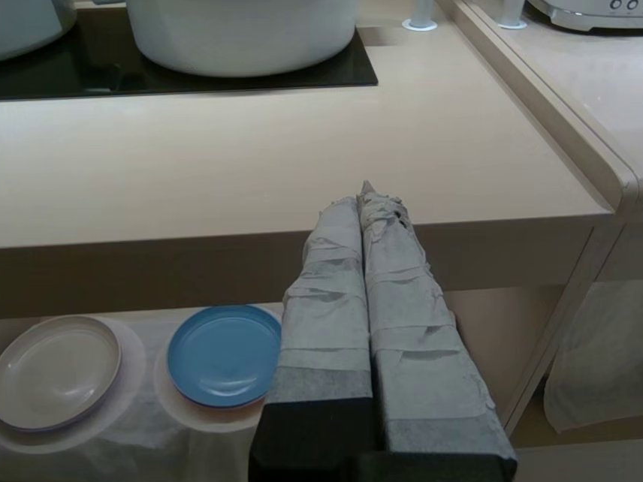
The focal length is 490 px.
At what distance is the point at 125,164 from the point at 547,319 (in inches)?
18.56

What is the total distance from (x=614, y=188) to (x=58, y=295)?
1.610 feet

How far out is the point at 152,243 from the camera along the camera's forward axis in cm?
38.9

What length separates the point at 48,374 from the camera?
0.76m

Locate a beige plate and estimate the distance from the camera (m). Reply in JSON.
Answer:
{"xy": [55, 372], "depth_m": 0.759}

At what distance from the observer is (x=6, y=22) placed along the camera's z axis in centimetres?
61.7

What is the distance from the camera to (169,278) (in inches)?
16.45

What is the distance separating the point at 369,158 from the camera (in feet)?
1.55

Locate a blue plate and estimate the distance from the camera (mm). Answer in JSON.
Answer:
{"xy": [224, 354], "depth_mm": 782}

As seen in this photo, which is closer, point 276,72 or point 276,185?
point 276,185

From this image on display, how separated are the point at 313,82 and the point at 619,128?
353mm

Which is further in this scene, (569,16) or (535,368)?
(569,16)

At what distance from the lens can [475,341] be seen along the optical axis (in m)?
0.76

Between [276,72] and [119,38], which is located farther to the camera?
[119,38]

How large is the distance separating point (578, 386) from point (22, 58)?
3.199 ft

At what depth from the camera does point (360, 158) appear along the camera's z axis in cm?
47.3

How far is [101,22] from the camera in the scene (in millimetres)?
767

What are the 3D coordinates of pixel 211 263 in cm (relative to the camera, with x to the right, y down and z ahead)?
(-9.3, 1.9, 40.8)

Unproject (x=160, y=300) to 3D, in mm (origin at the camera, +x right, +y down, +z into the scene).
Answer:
(-147, 55, 440)
